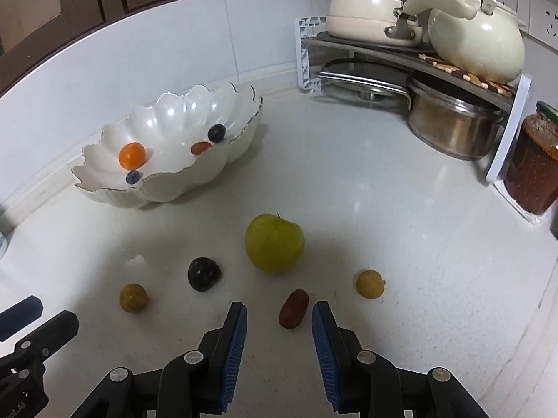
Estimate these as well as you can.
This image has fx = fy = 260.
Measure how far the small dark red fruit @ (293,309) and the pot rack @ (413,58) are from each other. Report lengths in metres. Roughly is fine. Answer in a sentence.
The distance from the small dark red fruit @ (293,309) to the pot rack @ (413,58) is 0.36 meters.
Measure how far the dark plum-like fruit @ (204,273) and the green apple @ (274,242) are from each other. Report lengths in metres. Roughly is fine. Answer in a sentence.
The distance from the dark plum-like fruit @ (204,273) to the green apple @ (274,242) is 0.06 meters.
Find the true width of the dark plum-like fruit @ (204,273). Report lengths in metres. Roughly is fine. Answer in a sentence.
The span of the dark plum-like fruit @ (204,273) from edge to edge is 0.03 meters.
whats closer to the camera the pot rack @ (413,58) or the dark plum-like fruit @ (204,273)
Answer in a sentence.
Of the pot rack @ (413,58) and the dark plum-like fruit @ (204,273), the camera is closer to the dark plum-like fruit.
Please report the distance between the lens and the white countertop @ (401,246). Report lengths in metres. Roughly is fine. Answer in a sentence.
The camera sees the white countertop @ (401,246) at a depth of 0.23 meters.
